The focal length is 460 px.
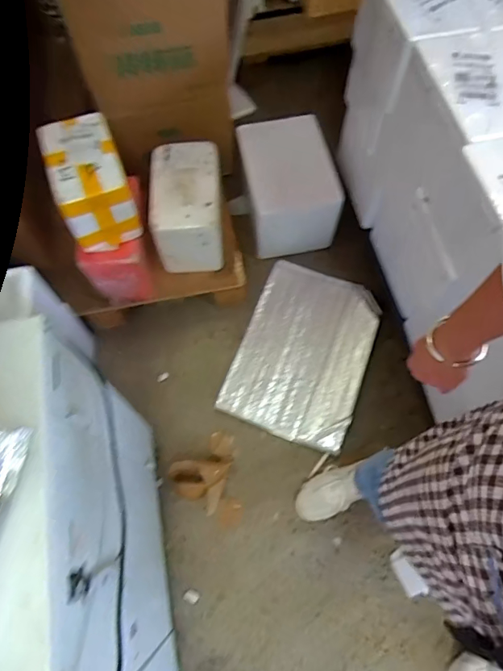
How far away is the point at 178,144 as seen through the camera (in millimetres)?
1155

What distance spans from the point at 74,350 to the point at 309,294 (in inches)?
31.12

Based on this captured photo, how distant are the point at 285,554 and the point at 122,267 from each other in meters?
0.78

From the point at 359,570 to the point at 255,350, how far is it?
59.5cm

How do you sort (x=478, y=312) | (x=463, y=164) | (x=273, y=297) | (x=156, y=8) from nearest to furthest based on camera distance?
(x=478, y=312) → (x=463, y=164) → (x=156, y=8) → (x=273, y=297)

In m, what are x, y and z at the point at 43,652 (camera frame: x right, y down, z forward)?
(-0.195, 0.297, 0.428)

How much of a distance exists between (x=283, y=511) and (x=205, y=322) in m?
0.56

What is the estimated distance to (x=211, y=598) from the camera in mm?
1036

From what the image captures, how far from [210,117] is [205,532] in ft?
3.45

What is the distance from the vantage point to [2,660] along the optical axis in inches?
16.27

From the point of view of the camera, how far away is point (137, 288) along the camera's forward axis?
1.12 meters

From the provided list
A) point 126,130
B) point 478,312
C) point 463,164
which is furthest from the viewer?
point 126,130

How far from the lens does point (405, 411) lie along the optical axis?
119.1 cm

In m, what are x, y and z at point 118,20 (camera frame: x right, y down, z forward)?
(-0.263, -0.623, 0.904)

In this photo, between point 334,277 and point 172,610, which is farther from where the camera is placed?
point 334,277

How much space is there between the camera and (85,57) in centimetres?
98.5

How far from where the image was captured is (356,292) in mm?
1325

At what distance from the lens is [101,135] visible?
1005 millimetres

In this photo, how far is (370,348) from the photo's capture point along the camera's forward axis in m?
1.25

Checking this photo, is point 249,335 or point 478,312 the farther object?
point 249,335

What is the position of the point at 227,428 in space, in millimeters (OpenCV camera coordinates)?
(-62, 242, 1186)

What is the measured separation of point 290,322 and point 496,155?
0.69m

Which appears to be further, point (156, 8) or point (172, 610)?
point (172, 610)
